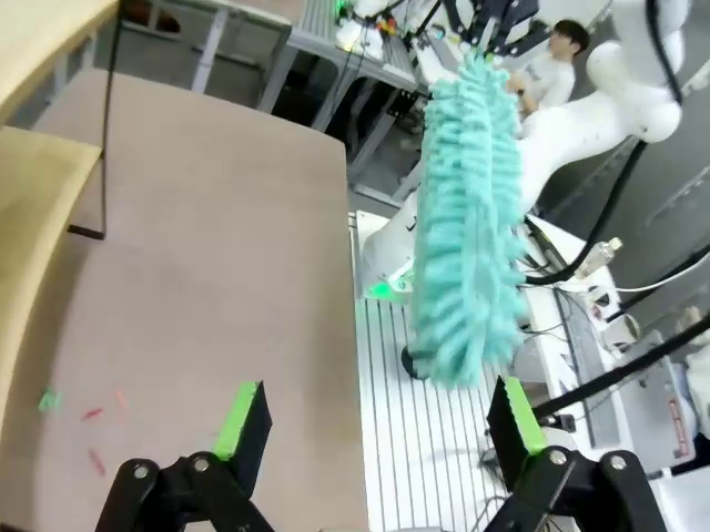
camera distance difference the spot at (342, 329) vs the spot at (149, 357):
0.174 m
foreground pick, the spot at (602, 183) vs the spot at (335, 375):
the spot at (335, 375)
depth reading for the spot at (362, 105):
1.952 m
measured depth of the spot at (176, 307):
0.508 m
